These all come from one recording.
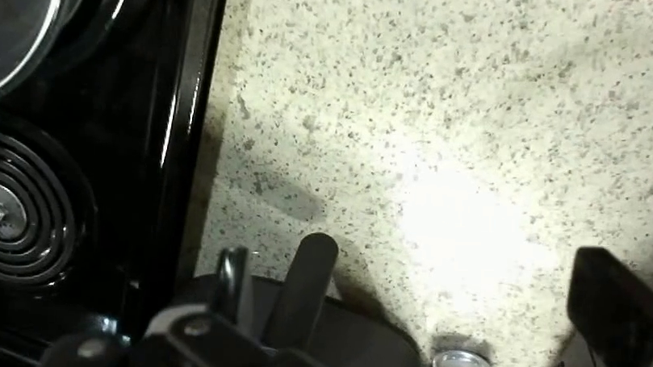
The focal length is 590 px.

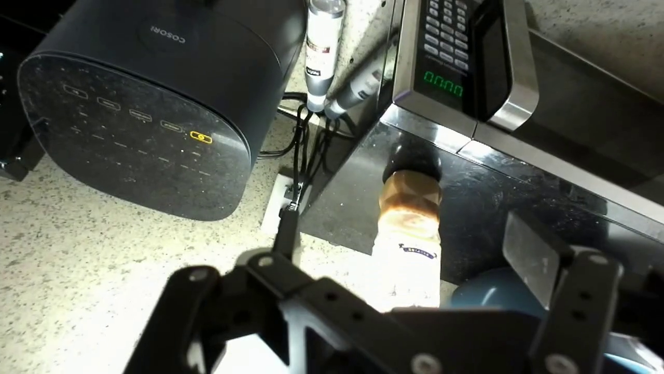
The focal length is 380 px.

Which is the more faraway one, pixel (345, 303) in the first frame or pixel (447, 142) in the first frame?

pixel (345, 303) in the first frame

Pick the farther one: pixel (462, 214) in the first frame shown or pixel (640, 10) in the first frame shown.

pixel (462, 214) in the first frame shown

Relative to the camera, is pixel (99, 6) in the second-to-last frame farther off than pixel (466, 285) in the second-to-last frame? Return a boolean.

false

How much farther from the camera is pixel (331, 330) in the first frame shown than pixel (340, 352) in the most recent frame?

40.8 cm

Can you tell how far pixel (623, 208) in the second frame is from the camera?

36.6 cm

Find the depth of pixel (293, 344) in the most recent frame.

9.8 cm

